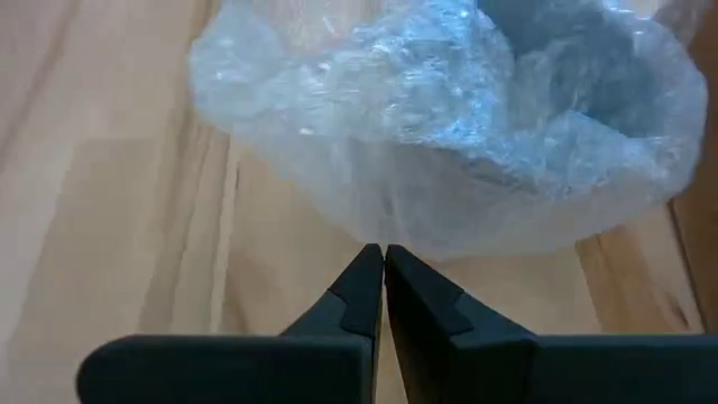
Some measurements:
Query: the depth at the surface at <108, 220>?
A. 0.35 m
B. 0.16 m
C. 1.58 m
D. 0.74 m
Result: B
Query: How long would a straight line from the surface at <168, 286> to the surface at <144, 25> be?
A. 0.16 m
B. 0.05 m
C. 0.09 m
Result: A
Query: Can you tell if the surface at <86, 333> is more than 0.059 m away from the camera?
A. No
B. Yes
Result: B
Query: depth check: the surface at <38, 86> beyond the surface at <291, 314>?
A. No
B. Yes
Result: B
